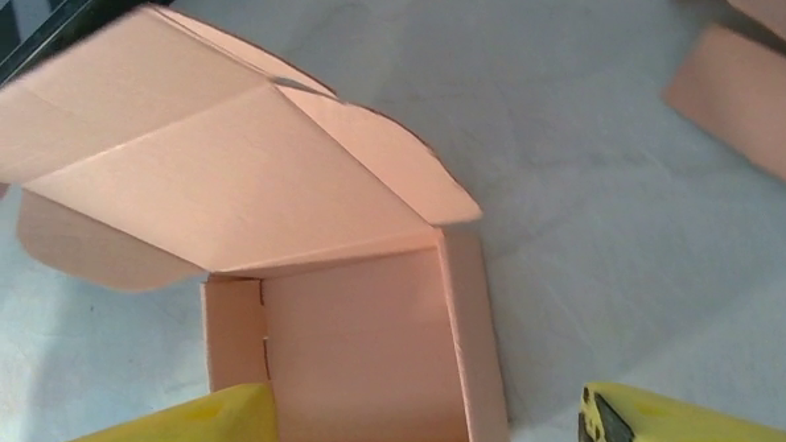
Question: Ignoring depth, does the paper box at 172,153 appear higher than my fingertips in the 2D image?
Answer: Yes.

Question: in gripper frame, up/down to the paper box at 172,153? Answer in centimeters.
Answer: 1.2cm up.

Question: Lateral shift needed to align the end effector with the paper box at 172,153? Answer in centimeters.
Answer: 8.8cm to the left.

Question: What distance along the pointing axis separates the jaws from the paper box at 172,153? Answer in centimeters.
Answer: 10.4cm.

